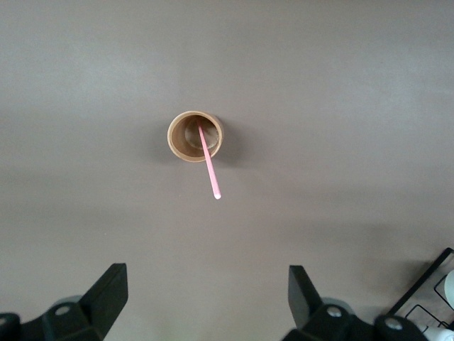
**If depth is the z coordinate along the optical axis, pointing away from the lens, is the depth of the tan cup located at (183, 136) higher than that of the thin pink chopstick located at (216, 192)?**
yes

**Towing the thin pink chopstick located at (216, 192) and the tan cup located at (183, 136) away from the lens together, is the thin pink chopstick located at (216, 192) the trailing one?**
yes

